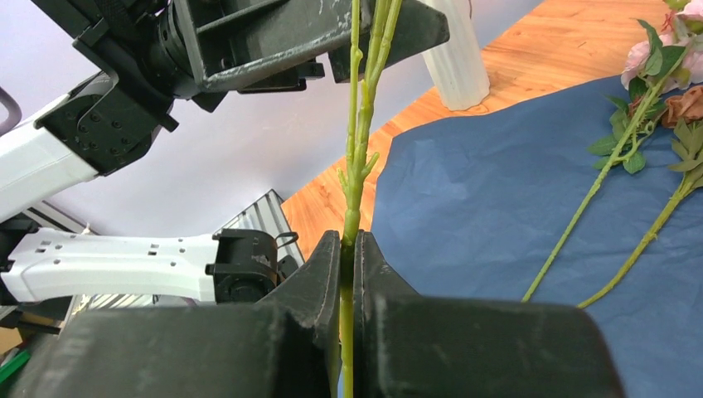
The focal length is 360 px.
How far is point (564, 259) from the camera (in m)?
0.36
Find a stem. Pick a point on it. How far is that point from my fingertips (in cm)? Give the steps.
Where the fingertips would meet: at (333, 240), depth ≈ 14.9 cm
Stem: at (681, 191), depth ≈ 33.3 cm
Ahead = object depth - fingertip depth = 33.3 - 14.9 = 18.4 cm
Right of the fingertips ≈ 32.2 cm
Down from the fingertips ≈ -2.3 cm
Total distance = sqrt(ahead^2 + right^2 + down^2) = sqrt(18.4^2 + 32.2^2 + (-2.3)^2) = 37.2 cm
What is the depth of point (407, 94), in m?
0.71
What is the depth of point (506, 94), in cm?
56.5
